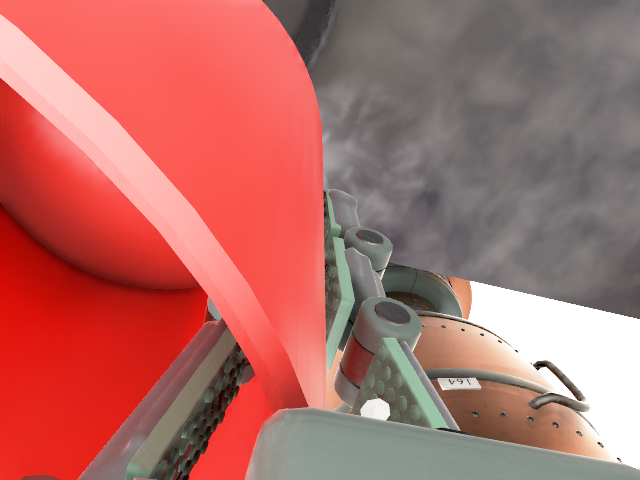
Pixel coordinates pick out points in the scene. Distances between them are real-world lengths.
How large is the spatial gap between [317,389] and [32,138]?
20.1 cm

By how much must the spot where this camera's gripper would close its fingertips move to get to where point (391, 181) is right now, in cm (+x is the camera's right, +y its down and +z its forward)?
(6.4, -4.7, 23.3)

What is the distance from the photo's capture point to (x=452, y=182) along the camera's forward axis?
40.7cm

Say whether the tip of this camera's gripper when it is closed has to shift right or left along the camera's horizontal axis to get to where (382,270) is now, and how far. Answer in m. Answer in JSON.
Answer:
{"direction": "right", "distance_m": 0.024}

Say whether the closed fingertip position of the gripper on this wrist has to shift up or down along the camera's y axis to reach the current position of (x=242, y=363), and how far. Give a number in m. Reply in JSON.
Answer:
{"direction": "down", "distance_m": 0.029}

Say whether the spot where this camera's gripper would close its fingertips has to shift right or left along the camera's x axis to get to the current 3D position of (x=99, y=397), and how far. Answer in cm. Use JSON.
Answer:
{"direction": "left", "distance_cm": 7.7}

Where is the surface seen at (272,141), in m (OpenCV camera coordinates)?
(-0.008, -0.016, 0.080)

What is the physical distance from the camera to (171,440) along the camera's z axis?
72 mm

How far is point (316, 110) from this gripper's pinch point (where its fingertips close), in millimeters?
47

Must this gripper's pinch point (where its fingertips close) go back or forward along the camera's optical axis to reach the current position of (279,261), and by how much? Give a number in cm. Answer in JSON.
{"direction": "back", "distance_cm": 11.5}

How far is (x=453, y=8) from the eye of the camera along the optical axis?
345mm

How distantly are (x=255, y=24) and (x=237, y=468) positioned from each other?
11.6cm

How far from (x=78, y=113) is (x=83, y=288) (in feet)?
0.702

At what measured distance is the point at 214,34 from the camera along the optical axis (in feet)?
0.274

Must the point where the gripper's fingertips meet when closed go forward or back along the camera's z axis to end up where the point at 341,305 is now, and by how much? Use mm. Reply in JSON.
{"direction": "back", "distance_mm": 52}

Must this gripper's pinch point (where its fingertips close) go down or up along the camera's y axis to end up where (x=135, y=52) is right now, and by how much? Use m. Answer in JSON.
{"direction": "up", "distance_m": 0.018}

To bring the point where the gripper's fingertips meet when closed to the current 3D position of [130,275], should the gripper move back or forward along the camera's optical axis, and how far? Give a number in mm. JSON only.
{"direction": "forward", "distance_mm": 65}

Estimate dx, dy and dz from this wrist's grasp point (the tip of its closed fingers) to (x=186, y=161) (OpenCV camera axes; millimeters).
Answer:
(-8, -6, -127)

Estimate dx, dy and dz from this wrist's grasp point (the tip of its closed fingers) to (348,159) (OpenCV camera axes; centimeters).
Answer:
(2.8, -6.4, 22.3)

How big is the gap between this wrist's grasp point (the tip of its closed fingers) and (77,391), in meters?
0.104
